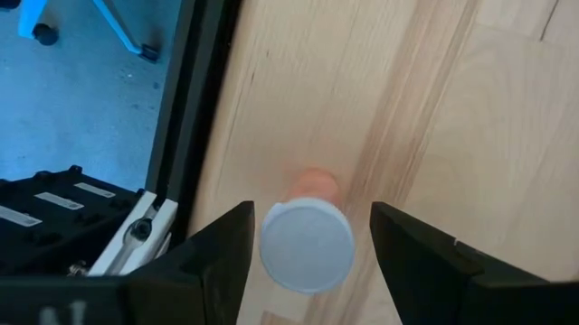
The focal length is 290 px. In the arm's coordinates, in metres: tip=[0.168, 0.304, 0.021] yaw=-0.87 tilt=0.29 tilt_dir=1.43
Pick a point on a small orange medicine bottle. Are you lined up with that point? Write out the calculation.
Small orange medicine bottle: pixel (308, 243)
Where the gripper would land: (319, 208)
Offset right in the picture ≈ 0.000 m
Offset up in the picture ≈ 0.000 m
Picture right, in the arm's axes = (cos(yaw), sin(yaw)) = (cos(-0.87), sin(-0.87)) = (0.645, -0.764)
Picture up, in the arm's axes = (-sin(yaw), cos(yaw)) = (0.764, 0.645)
Move = offset right × picture right + offset up × picture up = 0.000 × (0.645, -0.764) + 0.000 × (0.764, 0.645) = (0.000, 0.000) m
Target = tip + move = (0.168, 0.304) + (0.000, 0.000) = (0.168, 0.304) m
Length of the move = √(0.000² + 0.000²) = 0.000 m
Lined up (within 0.02 m)? 0.000 < 0.02, so yes
